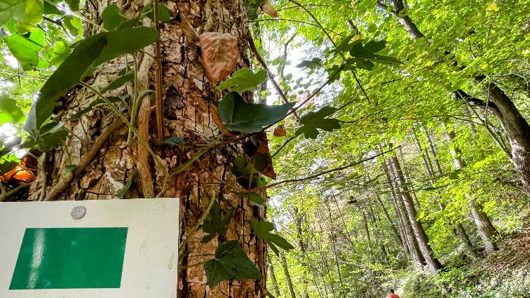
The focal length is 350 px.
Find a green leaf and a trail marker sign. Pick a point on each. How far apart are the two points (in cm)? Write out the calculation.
Green leaf: pixel (64, 79), depth ≈ 18.8 cm
Trail marker sign: pixel (68, 263), depth ≈ 24.1 cm
Offset across the image ≈ 11.4 cm
Depth offset = 24.1 - 18.8 = 5.3 cm
Straight-line distance = √(offset across the image² + depth offset²) = √(11.4² + 5.3²) = 12.6 cm
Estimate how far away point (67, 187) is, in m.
0.294
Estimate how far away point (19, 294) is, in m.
0.235
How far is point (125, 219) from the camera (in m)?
0.253
